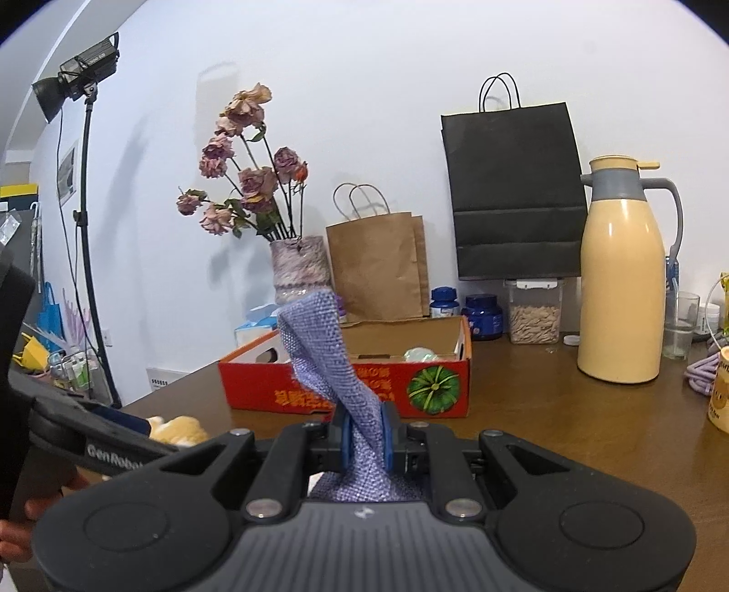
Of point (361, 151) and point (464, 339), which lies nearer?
point (464, 339)

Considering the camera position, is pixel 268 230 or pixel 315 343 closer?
pixel 315 343

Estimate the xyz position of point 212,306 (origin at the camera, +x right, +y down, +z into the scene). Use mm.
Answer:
(-491, -72, 1004)

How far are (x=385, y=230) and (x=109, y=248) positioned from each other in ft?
4.327

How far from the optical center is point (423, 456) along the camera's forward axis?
0.087m

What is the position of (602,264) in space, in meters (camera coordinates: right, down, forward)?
(0.317, -0.086, 0.368)

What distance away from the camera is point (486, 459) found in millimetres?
81

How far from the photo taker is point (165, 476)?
0.191 feet

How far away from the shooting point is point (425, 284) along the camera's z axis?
0.710 meters

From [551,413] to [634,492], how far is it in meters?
0.341

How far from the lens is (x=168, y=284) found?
106.6 cm

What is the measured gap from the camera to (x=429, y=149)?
66.3 centimetres

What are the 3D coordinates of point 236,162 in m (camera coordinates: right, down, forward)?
(-0.370, -0.476, 0.835)

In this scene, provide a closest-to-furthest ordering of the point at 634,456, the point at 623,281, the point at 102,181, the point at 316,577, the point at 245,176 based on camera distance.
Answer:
the point at 316,577 → the point at 634,456 → the point at 623,281 → the point at 245,176 → the point at 102,181

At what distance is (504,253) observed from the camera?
55.9 centimetres

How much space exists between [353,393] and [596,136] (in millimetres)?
774

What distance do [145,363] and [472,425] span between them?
4.581 feet

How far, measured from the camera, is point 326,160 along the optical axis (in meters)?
0.751

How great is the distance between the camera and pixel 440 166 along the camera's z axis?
665 mm

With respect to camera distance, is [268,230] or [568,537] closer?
[568,537]

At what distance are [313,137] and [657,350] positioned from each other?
846mm

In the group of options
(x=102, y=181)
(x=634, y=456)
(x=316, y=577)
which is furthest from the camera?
(x=102, y=181)

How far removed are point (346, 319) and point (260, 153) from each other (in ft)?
1.730
